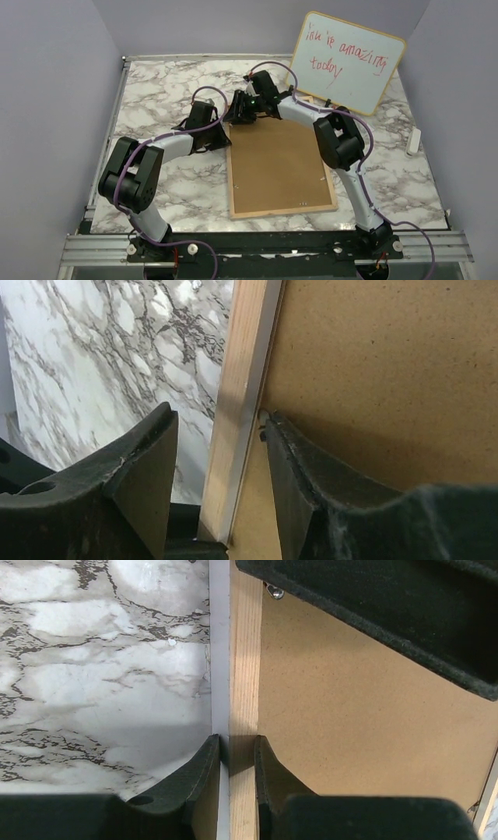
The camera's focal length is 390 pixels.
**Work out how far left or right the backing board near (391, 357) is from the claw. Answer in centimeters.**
5.0 centimeters to the right

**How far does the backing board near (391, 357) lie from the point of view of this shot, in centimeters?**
~11.0 centimeters

